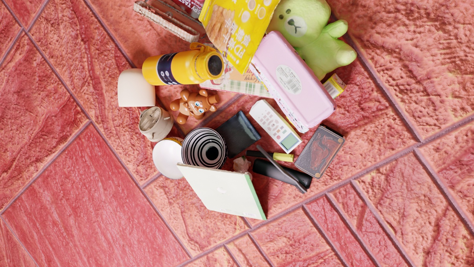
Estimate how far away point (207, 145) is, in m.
0.834
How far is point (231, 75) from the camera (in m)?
0.779
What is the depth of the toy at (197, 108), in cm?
86.6
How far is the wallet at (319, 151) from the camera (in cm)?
80.6
